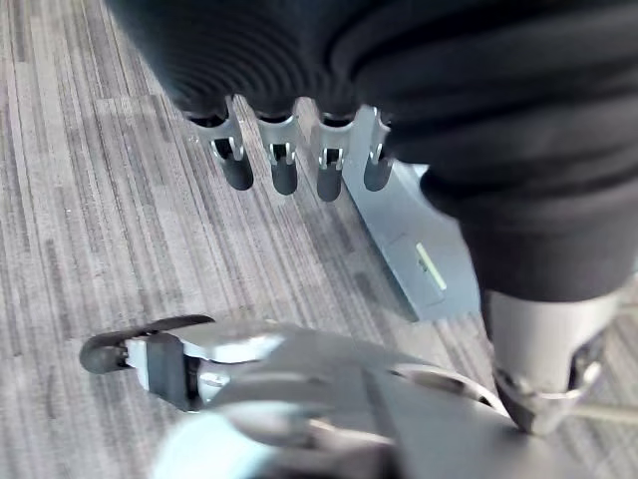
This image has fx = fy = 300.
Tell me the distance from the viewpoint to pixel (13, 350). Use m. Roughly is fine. 0.46
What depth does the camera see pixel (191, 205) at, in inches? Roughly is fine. 24
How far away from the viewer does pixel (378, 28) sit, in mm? 46
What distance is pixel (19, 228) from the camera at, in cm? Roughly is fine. 52
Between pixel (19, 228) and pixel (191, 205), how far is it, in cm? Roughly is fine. 28
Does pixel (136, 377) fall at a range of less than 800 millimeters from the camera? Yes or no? Yes
